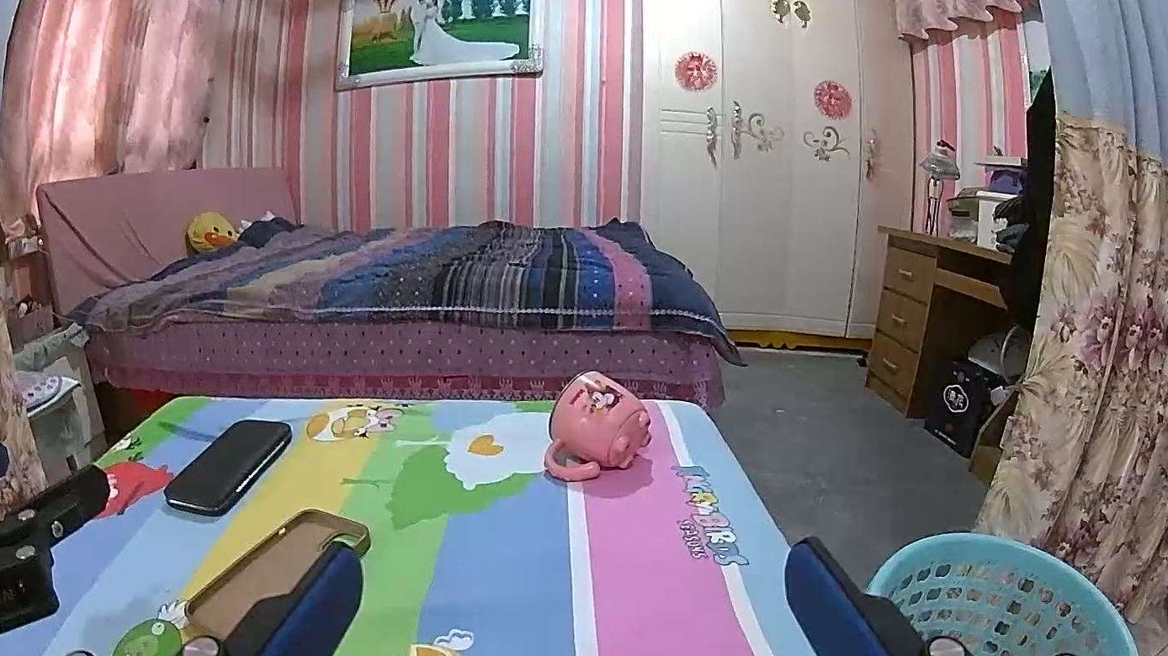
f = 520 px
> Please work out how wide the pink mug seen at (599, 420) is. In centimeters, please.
9.1
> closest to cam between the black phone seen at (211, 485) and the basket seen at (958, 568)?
basket
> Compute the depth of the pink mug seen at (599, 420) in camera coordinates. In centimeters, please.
44.9
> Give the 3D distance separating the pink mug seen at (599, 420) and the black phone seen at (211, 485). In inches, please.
14.3
